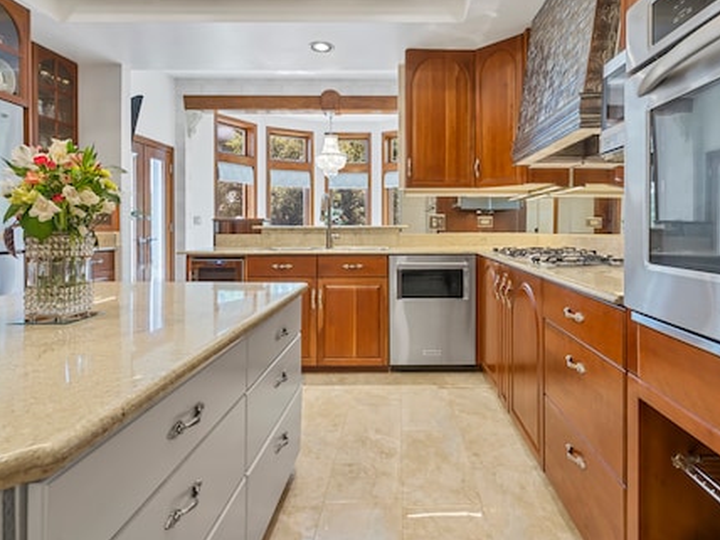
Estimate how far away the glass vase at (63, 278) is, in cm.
116.0
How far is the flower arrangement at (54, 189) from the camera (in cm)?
116.1
